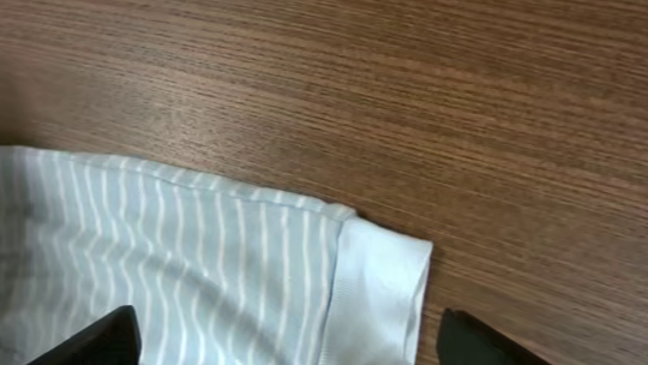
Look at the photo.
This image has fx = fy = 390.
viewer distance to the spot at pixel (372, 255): 6 inches
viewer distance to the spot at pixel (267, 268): 7 inches
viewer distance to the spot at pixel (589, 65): 6 inches
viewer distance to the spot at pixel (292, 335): 6 inches
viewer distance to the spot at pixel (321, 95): 7 inches
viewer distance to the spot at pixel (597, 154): 6 inches
